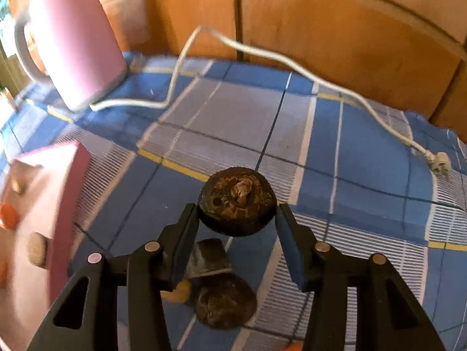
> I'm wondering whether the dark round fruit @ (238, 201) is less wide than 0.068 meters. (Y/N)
Y
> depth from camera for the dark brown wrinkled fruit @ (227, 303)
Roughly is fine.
10 centimeters
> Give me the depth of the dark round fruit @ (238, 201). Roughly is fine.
11 centimeters
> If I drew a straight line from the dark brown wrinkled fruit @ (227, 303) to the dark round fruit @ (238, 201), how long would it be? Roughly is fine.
7 centimeters
